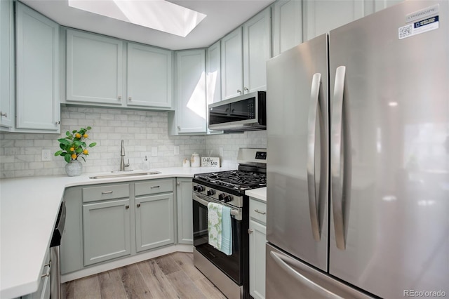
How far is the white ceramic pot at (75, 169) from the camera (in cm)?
249.4
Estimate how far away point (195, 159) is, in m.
3.275
